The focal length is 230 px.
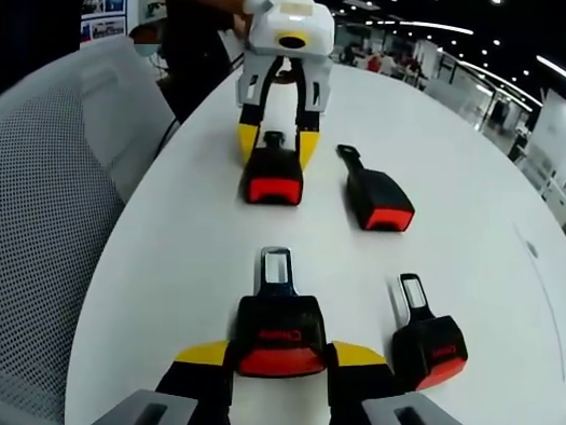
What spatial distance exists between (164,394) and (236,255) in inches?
4.85

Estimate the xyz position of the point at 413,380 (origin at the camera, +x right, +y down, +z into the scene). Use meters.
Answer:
(0.079, 0.096, 0.091)

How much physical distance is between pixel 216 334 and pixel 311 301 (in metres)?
0.064

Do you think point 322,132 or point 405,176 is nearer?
point 405,176

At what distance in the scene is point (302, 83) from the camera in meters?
0.220

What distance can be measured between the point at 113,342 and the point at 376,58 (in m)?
5.653

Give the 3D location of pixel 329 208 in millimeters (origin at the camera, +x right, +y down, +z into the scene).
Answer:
(45, -4, 217)

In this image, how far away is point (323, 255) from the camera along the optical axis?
178 millimetres

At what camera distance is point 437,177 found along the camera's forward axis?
0.303 m

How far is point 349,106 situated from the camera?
0.488 m

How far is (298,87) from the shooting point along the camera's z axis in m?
0.230

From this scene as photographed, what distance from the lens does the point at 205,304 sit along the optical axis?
5.42 inches

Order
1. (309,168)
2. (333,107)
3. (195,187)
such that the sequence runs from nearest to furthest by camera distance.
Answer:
(195,187), (309,168), (333,107)

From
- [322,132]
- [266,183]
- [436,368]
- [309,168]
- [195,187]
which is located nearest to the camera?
[436,368]

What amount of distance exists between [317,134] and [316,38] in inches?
4.05

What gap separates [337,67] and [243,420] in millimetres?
1425

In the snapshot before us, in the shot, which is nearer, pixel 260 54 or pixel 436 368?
pixel 436 368

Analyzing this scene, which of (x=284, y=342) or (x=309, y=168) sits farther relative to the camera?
(x=309, y=168)

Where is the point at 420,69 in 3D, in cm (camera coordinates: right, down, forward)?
(312.7, -330.5, 371.9)

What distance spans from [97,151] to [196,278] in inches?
11.93

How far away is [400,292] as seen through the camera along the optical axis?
0.518 ft

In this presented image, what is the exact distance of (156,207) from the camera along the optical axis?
0.646 feet

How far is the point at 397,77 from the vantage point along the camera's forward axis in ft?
12.927
